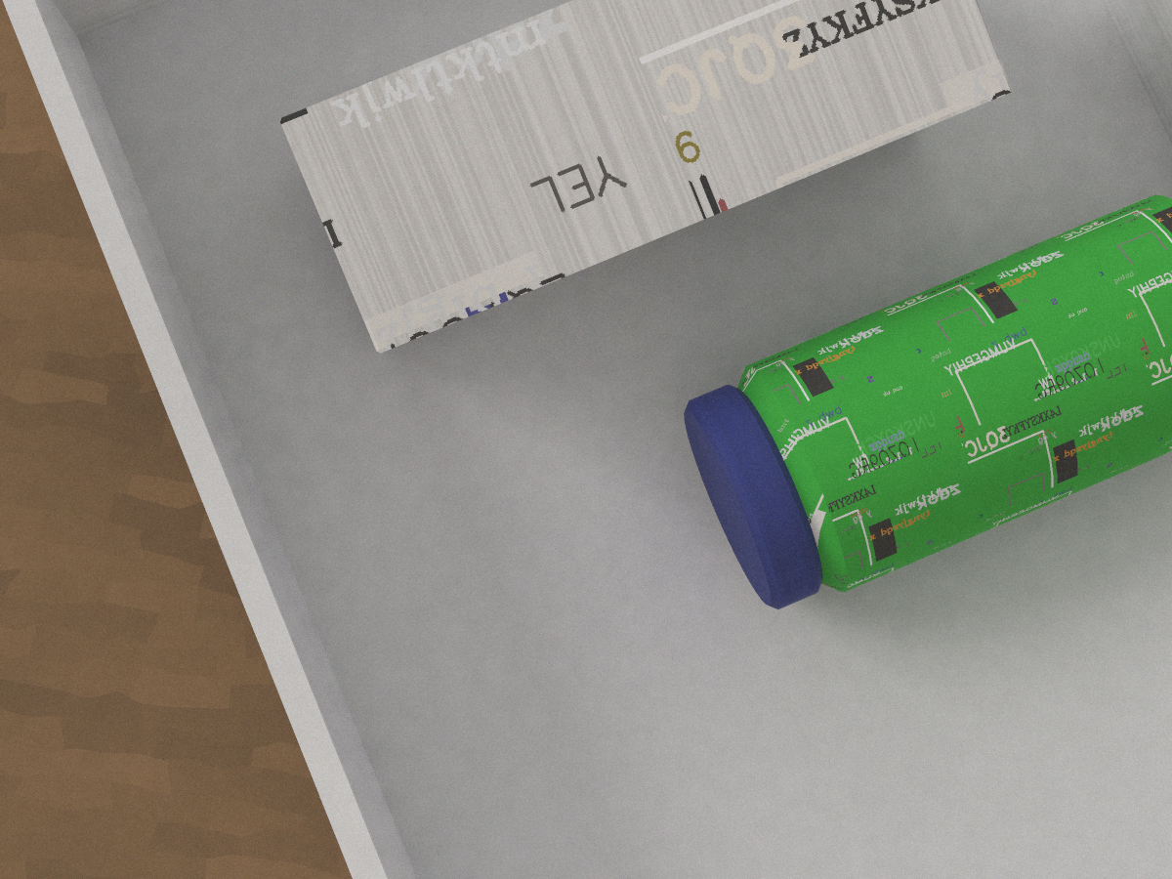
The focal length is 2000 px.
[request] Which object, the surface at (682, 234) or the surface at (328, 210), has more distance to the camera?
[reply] the surface at (682, 234)
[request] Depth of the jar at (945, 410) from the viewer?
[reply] approx. 507 millimeters
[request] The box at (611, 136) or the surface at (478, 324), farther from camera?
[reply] the surface at (478, 324)
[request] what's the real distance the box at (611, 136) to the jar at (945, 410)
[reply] approx. 110 millimeters
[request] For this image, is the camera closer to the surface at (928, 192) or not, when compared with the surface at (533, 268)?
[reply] no
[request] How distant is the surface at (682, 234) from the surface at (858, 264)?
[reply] approx. 52 millimeters
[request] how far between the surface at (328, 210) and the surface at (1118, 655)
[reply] approx. 255 millimeters
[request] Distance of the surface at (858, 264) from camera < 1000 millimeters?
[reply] yes
